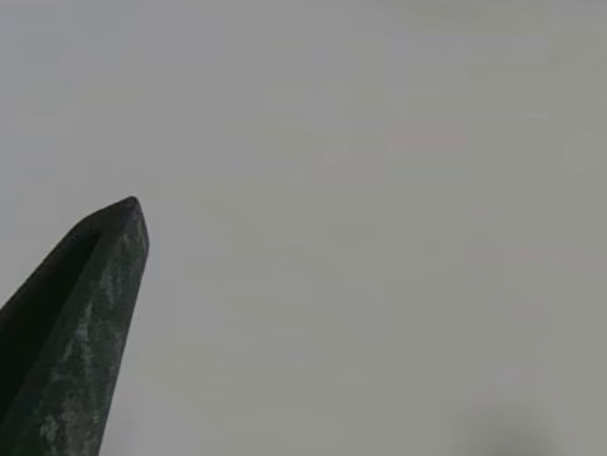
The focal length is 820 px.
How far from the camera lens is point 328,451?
20.1 cm

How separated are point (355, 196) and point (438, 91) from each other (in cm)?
6.2

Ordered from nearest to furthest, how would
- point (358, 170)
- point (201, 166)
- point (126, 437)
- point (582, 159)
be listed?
point (126, 437)
point (582, 159)
point (358, 170)
point (201, 166)

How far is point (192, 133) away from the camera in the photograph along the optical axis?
31.7 centimetres

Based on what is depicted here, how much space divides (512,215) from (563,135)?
0.042 meters

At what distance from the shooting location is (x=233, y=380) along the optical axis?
22.5cm

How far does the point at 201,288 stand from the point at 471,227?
0.084 m

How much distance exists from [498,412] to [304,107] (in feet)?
0.506

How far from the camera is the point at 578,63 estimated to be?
297 millimetres

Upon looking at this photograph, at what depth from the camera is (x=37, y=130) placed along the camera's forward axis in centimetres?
34.2

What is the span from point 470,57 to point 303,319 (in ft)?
0.451

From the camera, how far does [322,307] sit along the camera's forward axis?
237 mm

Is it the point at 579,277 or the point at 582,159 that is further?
the point at 582,159

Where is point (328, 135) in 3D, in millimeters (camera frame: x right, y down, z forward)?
(10, -33, 297)

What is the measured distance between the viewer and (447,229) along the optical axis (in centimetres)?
24.8

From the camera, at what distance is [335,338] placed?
0.227 m

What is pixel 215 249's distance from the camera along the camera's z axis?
0.266 m

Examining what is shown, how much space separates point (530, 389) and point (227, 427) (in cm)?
7.8

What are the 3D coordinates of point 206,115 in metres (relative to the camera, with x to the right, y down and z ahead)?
(-0.036, -0.043, 0.324)

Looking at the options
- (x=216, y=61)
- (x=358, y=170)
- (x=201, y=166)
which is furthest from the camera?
(x=216, y=61)

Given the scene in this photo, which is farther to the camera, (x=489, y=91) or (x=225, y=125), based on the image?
(x=225, y=125)

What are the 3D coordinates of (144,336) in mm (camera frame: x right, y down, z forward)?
(-46, 32, 244)

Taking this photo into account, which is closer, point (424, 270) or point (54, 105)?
point (424, 270)
